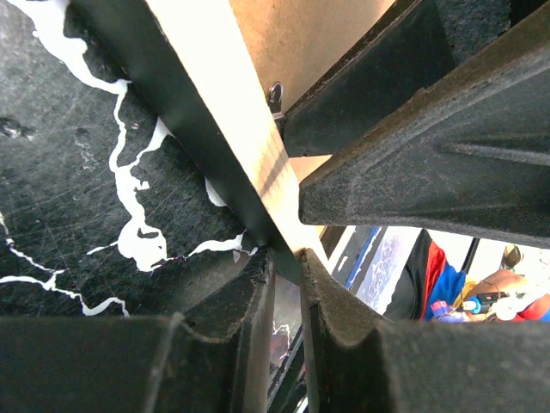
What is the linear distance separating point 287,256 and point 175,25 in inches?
3.96

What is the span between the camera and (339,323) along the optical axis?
0.074 metres

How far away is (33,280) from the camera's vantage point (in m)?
0.075

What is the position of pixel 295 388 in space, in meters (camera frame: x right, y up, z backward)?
(0.017, -0.146, -0.296)

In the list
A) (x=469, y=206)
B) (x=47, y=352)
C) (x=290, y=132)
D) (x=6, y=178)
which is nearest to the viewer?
(x=47, y=352)

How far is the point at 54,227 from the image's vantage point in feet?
0.247

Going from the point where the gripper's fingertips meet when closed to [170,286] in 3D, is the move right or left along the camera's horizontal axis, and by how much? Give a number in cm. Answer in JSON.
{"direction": "left", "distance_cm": 3.6}

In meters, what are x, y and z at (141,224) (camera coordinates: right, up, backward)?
(-0.034, -0.005, -0.095)

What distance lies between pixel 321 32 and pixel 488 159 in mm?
77

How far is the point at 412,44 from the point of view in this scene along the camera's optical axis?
3.92 inches

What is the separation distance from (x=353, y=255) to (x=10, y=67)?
30.0 cm

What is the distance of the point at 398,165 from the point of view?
3.00 inches

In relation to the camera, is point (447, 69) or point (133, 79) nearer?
point (133, 79)

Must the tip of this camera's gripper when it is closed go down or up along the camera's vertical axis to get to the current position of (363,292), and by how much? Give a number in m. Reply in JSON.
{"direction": "down", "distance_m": 0.083}

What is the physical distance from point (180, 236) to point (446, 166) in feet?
0.243

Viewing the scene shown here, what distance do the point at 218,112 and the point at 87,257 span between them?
1.74 inches

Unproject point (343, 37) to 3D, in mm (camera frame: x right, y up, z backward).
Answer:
(26, 64, -141)

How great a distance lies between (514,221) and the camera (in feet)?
0.278

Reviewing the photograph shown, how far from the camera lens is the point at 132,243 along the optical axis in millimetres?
95

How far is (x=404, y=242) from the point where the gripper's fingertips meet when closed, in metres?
0.522

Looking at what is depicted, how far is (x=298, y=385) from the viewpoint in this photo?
0.972 ft

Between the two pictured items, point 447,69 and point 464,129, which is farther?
point 447,69

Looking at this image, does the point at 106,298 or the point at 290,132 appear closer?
the point at 106,298

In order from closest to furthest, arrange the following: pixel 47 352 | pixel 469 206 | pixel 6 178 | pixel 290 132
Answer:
pixel 47 352 → pixel 6 178 → pixel 469 206 → pixel 290 132

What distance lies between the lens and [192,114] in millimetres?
78

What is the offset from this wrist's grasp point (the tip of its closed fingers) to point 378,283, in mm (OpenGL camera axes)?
(145, -91, -376)

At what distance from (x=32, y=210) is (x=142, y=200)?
0.026 m
